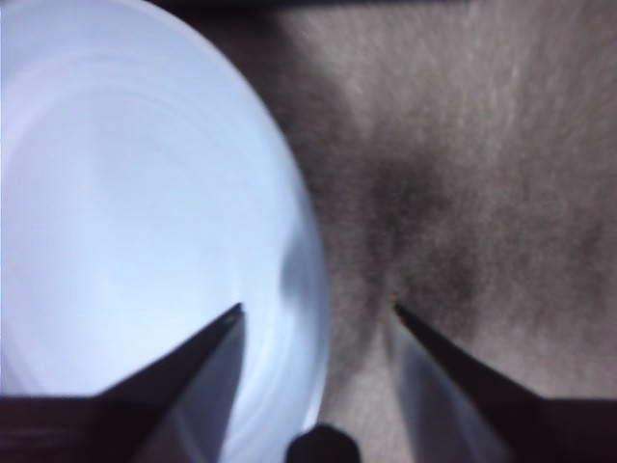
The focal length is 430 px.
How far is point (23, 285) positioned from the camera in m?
0.188

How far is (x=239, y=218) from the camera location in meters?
0.150

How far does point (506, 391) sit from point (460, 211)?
0.058 metres

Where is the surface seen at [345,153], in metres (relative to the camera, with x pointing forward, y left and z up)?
(0.139, -0.009, 0.024)

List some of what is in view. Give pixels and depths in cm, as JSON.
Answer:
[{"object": "plate", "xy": [126, 222], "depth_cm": 16.8}]

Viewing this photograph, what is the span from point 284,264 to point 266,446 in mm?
62

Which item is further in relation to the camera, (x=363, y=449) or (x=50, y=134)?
(x=50, y=134)

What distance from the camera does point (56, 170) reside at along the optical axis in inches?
6.96

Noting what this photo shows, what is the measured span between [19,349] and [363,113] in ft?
0.579

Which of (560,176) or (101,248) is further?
(101,248)

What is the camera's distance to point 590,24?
4.37 inches

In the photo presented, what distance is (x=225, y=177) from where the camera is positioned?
15.0 cm

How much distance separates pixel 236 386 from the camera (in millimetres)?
113

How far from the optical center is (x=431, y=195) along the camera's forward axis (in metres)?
0.130

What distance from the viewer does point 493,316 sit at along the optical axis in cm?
12.7

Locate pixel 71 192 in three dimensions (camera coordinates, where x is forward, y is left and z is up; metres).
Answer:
(0.176, 0.098, 0.015)

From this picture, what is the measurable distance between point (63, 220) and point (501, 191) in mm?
165

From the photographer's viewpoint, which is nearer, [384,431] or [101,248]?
[384,431]
